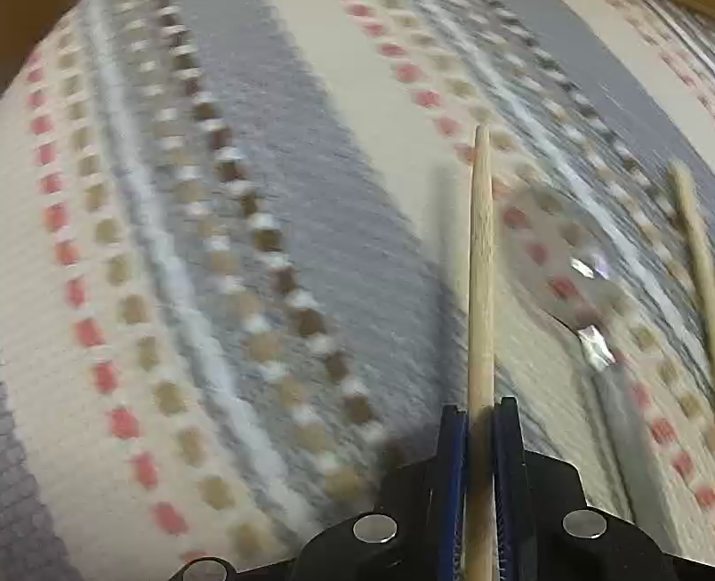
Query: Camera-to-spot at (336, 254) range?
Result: 15.4 cm
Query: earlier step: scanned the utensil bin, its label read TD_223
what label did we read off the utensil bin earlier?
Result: TD_223
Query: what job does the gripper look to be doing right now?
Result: picking up or moving a thin stick
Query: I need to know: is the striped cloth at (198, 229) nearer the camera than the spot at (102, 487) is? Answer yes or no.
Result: no
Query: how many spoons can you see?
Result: just one
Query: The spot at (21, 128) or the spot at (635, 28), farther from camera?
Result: the spot at (635, 28)
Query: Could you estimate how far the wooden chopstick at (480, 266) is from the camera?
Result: 14.9 cm
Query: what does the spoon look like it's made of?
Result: It looks like clear, see-through plastic.
